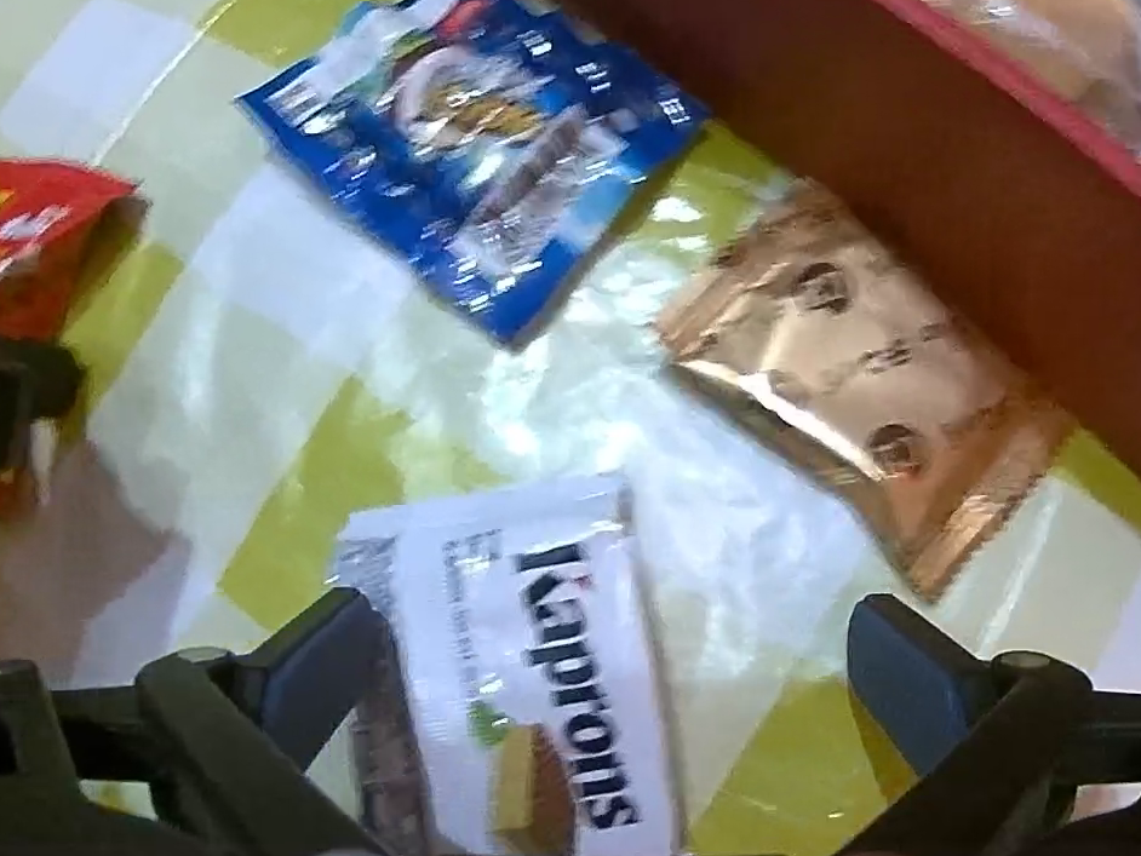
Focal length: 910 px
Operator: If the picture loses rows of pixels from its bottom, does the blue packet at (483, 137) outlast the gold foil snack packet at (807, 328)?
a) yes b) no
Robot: a) yes
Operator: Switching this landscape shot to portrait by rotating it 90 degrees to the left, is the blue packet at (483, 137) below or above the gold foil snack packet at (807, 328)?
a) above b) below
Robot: b) below
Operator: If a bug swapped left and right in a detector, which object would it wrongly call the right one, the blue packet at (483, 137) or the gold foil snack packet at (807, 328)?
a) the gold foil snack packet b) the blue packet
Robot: b) the blue packet
